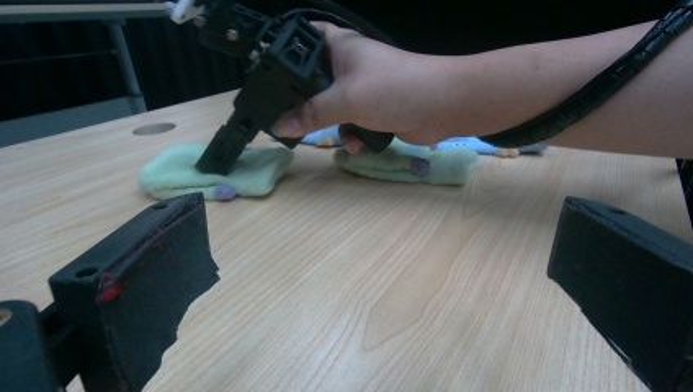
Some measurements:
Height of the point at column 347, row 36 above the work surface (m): 0.114
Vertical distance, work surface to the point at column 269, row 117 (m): 0.068
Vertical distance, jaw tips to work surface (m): 0.073
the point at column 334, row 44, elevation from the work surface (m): 0.109
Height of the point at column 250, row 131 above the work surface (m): 0.059
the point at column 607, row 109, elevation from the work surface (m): 0.079
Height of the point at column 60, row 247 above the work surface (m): 0.000
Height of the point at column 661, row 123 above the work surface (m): 0.073
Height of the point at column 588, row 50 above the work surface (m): 0.109
